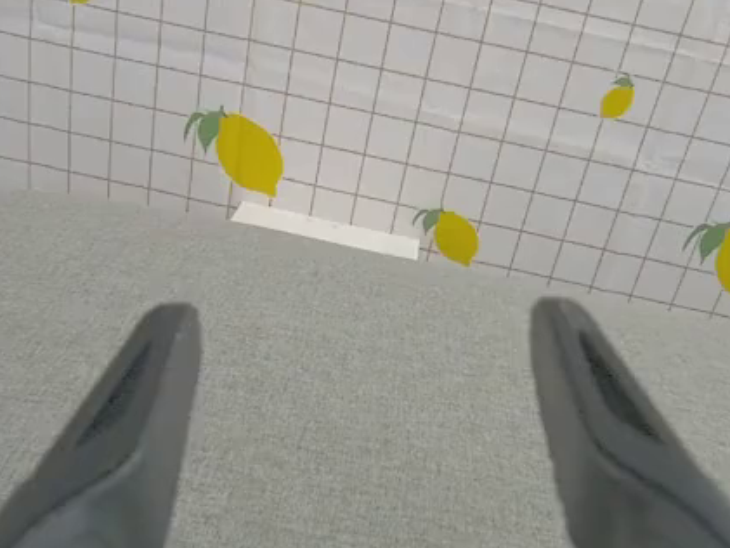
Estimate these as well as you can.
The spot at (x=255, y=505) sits 11.6 inches from the camera.
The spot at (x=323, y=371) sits 14.6 inches from the camera.
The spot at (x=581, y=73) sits 36.4 inches from the camera.
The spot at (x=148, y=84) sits 38.5 inches from the camera.
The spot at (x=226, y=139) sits 39.4 inches from the camera.
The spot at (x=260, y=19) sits 36.6 inches from the camera.
